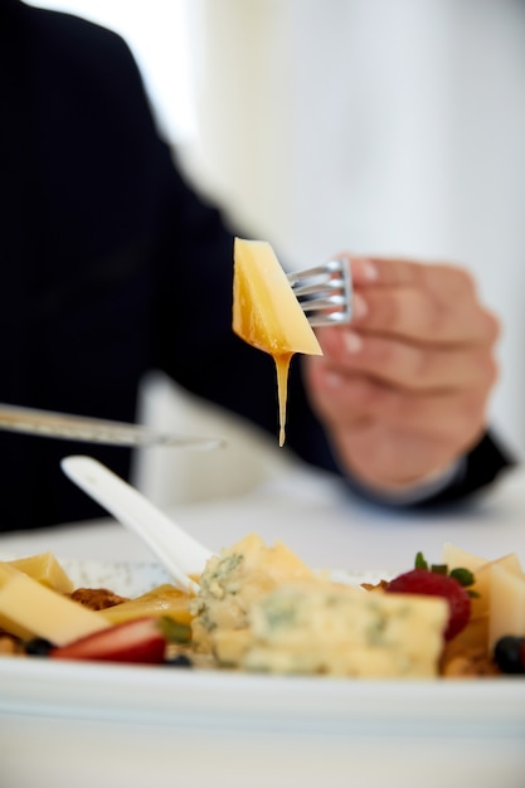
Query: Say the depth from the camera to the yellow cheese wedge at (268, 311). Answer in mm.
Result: 455mm
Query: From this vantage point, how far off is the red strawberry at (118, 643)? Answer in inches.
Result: 15.3in
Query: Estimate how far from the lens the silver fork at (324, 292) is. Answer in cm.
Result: 56.2cm
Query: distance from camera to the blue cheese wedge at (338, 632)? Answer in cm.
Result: 36.8cm
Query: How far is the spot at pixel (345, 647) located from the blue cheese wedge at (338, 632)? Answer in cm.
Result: 0.4cm
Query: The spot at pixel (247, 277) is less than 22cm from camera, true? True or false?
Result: false
